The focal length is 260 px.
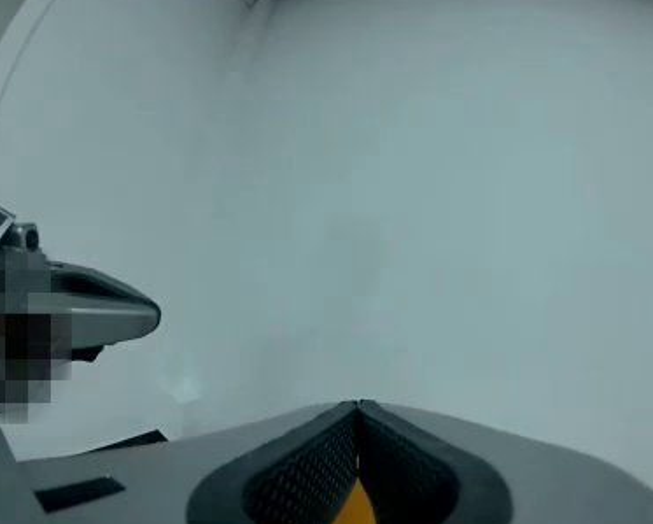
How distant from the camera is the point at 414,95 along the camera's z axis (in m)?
0.77

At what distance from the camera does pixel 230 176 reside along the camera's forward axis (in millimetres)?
1180

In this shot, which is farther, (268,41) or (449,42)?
(268,41)

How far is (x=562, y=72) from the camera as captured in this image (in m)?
0.53

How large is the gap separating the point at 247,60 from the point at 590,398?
1994 millimetres

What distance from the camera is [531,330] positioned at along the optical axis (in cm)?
55.2

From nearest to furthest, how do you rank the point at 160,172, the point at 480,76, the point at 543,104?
the point at 543,104 < the point at 480,76 < the point at 160,172

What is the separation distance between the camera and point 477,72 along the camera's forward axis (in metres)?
0.67

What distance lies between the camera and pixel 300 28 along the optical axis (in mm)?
1090

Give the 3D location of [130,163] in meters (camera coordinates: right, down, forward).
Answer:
(-0.846, -0.420, 0.983)

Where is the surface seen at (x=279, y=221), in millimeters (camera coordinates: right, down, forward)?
(-180, -153, 998)

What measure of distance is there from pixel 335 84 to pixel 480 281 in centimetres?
90.0

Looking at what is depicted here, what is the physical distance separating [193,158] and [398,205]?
104.8cm

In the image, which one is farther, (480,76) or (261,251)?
(261,251)

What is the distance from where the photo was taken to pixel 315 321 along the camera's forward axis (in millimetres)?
879

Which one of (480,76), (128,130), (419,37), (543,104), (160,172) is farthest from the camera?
(160,172)

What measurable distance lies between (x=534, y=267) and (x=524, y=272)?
3.2 centimetres

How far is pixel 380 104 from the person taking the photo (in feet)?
2.73

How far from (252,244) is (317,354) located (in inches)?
19.93

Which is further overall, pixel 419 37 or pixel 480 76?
pixel 419 37

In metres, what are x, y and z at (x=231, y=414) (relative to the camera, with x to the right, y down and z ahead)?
(-0.433, 0.670, 1.054)

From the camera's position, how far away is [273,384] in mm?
947

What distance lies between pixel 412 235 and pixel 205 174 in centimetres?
109.1
